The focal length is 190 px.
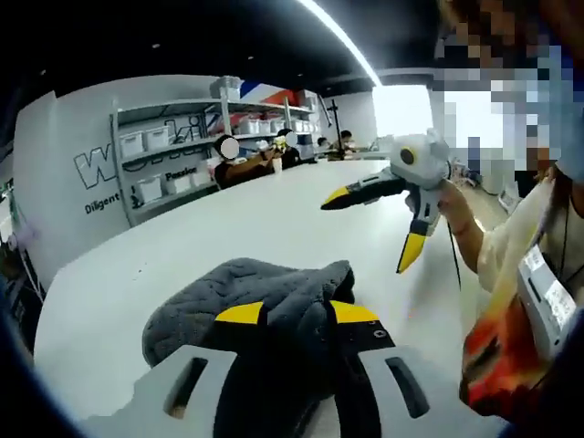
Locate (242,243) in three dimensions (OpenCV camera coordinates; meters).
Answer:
(-0.124, 0.056, 0.439)

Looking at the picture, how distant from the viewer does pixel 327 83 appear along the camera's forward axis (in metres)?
4.52

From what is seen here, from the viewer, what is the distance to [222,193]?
43.52 inches

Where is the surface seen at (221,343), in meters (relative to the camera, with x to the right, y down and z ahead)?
(-0.032, 0.054, 0.067)

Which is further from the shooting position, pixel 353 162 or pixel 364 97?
pixel 364 97

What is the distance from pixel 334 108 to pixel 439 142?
7.259 ft

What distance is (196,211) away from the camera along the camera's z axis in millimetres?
806

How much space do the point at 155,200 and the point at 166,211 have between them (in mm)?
512

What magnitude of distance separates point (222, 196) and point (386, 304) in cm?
98.3

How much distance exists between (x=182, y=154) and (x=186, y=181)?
0.70 m

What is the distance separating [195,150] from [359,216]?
291.8 centimetres

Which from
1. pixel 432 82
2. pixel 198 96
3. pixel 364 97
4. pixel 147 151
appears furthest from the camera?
pixel 364 97

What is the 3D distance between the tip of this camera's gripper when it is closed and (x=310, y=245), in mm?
269

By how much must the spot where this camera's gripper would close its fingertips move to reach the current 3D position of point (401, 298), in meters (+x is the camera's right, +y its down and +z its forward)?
(0.143, 0.055, 0.089)

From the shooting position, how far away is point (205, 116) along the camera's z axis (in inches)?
102.11

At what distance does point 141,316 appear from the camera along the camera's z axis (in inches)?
8.50

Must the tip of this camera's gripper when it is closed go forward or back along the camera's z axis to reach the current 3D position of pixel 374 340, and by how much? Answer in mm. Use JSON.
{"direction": "back", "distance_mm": 56}

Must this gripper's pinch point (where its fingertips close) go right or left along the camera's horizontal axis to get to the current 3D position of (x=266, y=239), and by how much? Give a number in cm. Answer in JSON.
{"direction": "left", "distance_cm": 6.3}

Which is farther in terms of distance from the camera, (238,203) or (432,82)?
(432,82)

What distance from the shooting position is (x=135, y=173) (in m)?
1.84

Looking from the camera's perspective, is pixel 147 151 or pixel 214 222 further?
pixel 147 151

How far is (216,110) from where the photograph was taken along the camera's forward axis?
2.66 meters

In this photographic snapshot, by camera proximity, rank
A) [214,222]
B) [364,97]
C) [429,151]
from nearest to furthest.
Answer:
[429,151] < [214,222] < [364,97]

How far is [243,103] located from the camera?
2561 millimetres

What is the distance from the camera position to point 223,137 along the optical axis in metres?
1.75

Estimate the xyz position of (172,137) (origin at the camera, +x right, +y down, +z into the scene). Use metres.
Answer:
(-1.796, -1.190, 2.220)

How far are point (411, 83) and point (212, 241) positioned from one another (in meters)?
6.21
